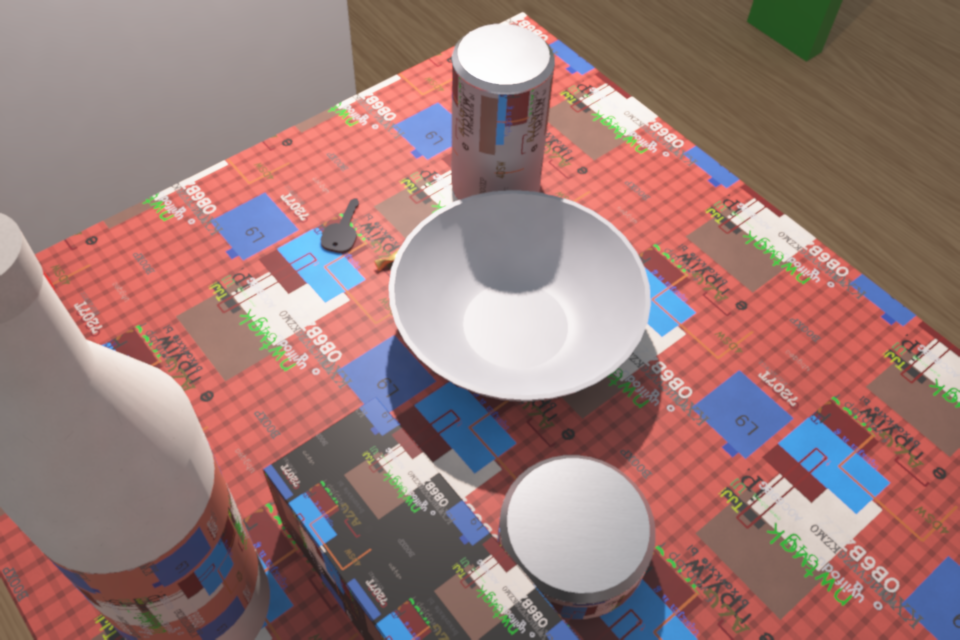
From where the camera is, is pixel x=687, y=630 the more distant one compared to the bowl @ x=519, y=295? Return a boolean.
false
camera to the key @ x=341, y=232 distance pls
~65.5 cm
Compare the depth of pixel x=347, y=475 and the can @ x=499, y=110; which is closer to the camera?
pixel x=347, y=475
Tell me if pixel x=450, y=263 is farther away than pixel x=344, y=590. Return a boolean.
true
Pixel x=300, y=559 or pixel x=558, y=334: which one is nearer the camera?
pixel x=300, y=559
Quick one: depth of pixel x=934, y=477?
~56.2 cm
